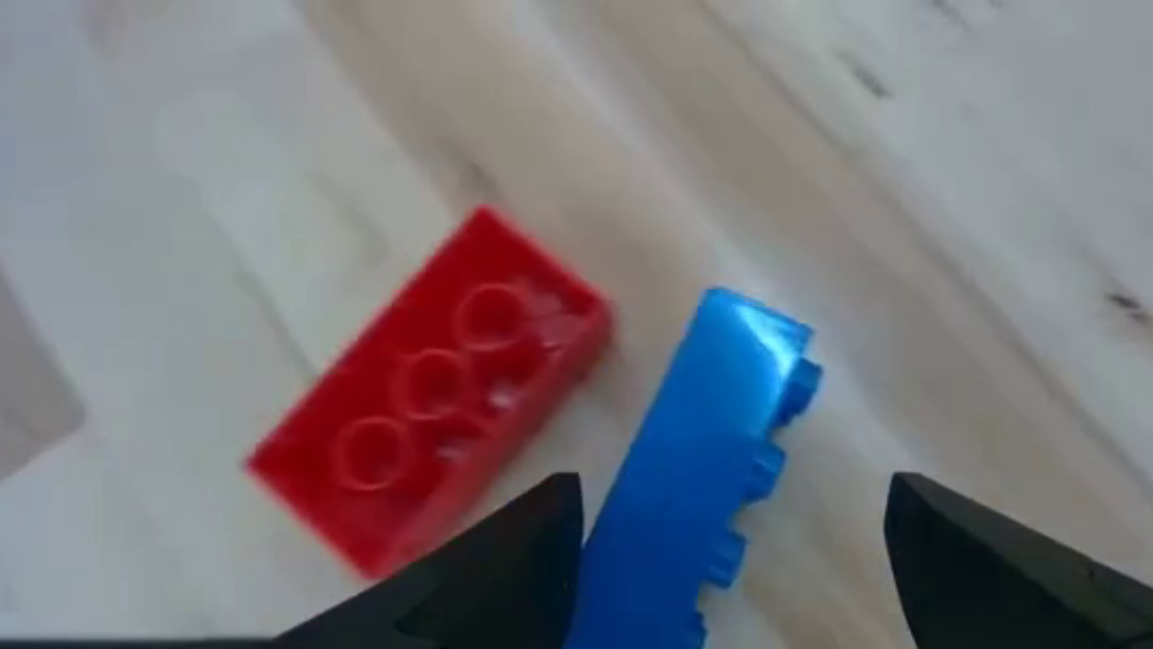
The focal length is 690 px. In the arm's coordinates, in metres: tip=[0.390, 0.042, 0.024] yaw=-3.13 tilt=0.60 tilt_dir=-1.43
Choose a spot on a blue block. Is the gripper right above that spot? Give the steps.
Blue block: pixel (696, 479)
Spot straight below the gripper: (738, 503)
Error right in the image ~ -0.007 m
Error up in the image ~ 0.003 m
Image right, in the arm's axes = (cos(yaw), sin(yaw)) = (cos(-3.13), sin(-3.13)) = (-1.000, -0.012)
Image up, in the arm's axes = (-sin(yaw), cos(yaw)) = (0.012, -1.000)
Move = error right * image right + error up * image up = -0.007 * (-1.000, -0.012) + 0.003 * (0.012, -1.000) = (0.007, -0.003) m
Goal = tip + move = (0.390, 0.042) + (0.007, -0.003) = (0.397, 0.039) m
Distance to move = sqrt(0.007**2 + (-0.003)**2) = 0.008 m
Lined up (within 0.02 m)? 0.008 < 0.02, so yes
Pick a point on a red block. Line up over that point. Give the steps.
Red block: pixel (428, 394)
Spot straight below the gripper: (738, 503)
Error right in the image ~ -0.054 m
Error up in the image ~ 0.020 m
Image right, in the arm's axes = (cos(yaw), sin(yaw)) = (cos(-3.13), sin(-3.13)) = (-1.000, -0.012)
Image up, in the arm's axes = (-sin(yaw), cos(yaw)) = (0.012, -1.000)
Move = error right * image right + error up * image up = -0.054 * (-1.000, -0.012) + 0.020 * (0.012, -1.000) = (0.054, -0.019) m
Goal = tip + move = (0.390, 0.042) + (0.054, -0.019) = (0.444, 0.023) m
Distance to move = sqrt(0.054**2 + (-0.019)**2) = 0.057 m
Lined up before moving (within 0.02 m)? 0.057 >= 0.02, so no
